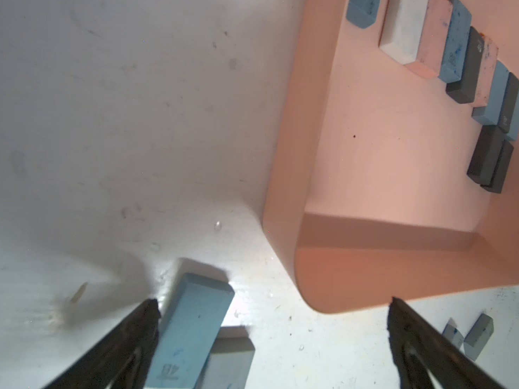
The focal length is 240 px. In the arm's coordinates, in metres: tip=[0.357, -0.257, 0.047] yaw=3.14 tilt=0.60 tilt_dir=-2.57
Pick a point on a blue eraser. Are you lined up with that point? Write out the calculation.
Blue eraser: at (191, 328)
Going straight down, the gripper lands at: (241, 272)
Offset right in the picture ≈ -0.027 m
Offset up in the picture ≈ -0.014 m
Picture right, in the arm's axes = (cos(yaw), sin(yaw)) = (cos(3.14), sin(3.14)) = (-1.000, 0.002)
Picture up, in the arm's axes = (-sin(yaw), cos(yaw)) = (-0.002, -1.000)
Move = offset right × picture right + offset up × picture up = -0.027 × (-1.000, 0.002) + (-0.014) × (-0.002, -1.000) = (0.027, 0.014) m
Goal = tip + move = (0.357, -0.257) + (0.027, 0.014) = (0.384, -0.243) m
Length of the move = √(0.027² + 0.014²) = 0.030 m
Lined up (within 0.02 m)? 0.030 ≥ 0.02, so no
